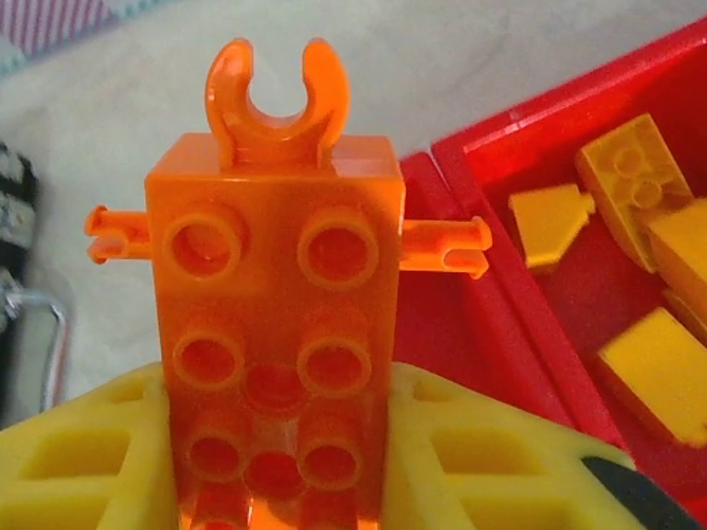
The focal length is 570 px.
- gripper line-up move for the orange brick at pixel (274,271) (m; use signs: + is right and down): 0.00, -0.03
